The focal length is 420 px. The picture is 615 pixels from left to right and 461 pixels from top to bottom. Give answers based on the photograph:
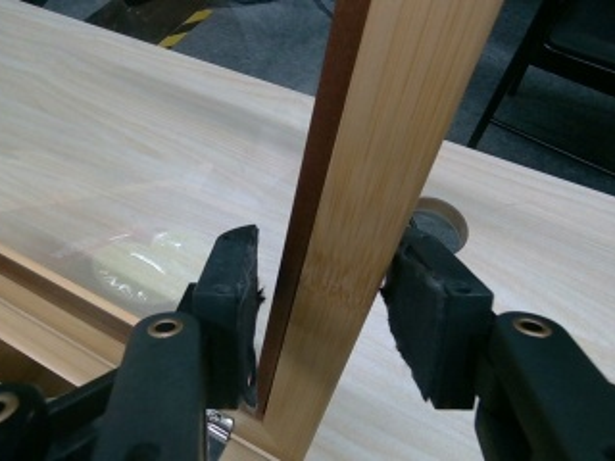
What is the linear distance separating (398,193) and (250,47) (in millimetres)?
1488

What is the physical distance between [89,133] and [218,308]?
1.049ft

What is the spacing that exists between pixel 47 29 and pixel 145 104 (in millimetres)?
162

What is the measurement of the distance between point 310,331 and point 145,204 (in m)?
0.241

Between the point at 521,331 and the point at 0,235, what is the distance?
1.061 ft

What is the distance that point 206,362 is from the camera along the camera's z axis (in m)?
0.066

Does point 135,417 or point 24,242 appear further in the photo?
point 24,242

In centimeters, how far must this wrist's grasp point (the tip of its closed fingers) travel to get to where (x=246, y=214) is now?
18.9

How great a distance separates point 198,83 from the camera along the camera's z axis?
36.8 centimetres

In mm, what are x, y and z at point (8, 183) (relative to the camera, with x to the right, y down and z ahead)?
(-225, -36, 301)

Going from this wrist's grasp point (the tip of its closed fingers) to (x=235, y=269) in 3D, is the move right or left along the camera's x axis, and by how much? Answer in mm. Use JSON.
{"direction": "left", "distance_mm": 17}

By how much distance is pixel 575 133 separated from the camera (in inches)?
49.30

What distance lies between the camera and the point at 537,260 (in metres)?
0.286

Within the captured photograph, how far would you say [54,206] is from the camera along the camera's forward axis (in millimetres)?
292

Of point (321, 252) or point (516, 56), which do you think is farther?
point (516, 56)

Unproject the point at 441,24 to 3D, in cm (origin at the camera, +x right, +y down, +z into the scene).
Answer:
(1.6, -2.6, 5.2)

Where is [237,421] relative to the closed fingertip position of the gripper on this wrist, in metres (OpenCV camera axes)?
(-0.029, 0.063, 0.038)

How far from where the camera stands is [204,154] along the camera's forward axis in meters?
0.323

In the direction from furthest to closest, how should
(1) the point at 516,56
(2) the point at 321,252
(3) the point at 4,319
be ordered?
(1) the point at 516,56 → (3) the point at 4,319 → (2) the point at 321,252

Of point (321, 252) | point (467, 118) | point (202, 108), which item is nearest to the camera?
point (321, 252)

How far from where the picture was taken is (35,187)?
300mm

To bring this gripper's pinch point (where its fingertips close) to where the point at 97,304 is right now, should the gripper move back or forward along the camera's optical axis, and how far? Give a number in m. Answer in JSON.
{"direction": "forward", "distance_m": 0.047}

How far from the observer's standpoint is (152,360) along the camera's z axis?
0.060 m

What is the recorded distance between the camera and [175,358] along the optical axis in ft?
0.197

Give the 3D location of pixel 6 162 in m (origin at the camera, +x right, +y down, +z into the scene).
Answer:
(-0.234, -0.053, 0.311)

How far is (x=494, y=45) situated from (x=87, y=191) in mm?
1540

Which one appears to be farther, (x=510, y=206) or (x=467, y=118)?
(x=467, y=118)
